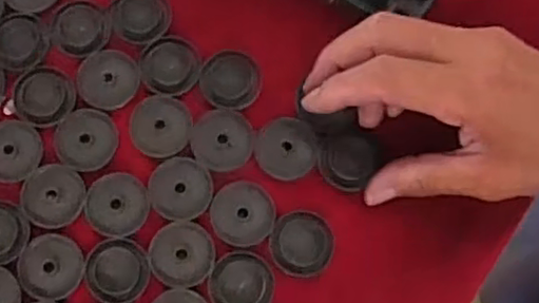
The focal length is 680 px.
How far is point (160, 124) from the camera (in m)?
0.355
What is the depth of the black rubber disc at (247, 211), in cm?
34.6
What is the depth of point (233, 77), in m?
0.359
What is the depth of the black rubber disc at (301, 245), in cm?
34.3
